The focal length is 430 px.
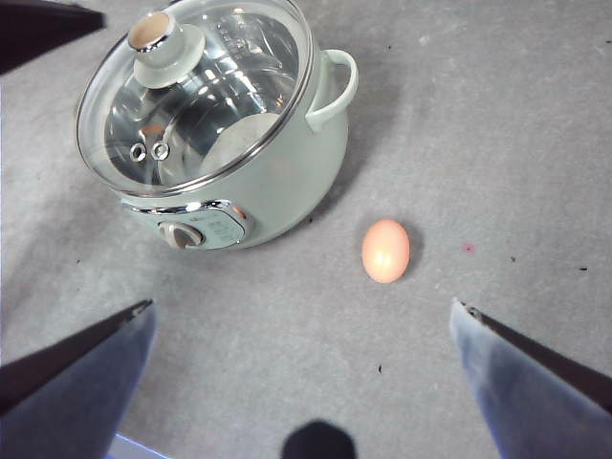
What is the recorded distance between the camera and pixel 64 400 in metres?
0.086

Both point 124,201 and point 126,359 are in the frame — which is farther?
point 124,201

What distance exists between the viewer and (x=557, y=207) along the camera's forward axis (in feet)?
1.248

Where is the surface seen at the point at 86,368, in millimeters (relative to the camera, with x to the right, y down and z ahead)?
(-48, 30, 92)

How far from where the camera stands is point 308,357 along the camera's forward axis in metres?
0.394

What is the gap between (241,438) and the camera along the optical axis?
38.2cm

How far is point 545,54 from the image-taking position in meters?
0.448

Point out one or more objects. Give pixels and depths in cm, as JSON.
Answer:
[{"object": "egg", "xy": [385, 251], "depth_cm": 37.5}, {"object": "pot", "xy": [229, 143], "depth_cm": 49.8}]

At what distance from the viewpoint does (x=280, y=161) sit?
356 mm

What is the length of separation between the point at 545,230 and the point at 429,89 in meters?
0.200

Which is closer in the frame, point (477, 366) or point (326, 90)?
point (477, 366)

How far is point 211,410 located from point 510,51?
475mm

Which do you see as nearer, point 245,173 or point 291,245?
point 245,173

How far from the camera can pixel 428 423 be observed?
1.122 feet

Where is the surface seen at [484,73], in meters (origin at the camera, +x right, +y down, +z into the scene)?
(0.182, -0.166, 0.463)

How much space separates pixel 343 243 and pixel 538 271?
0.571 feet

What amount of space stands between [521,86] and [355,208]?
0.689 feet

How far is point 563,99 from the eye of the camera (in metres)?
0.421
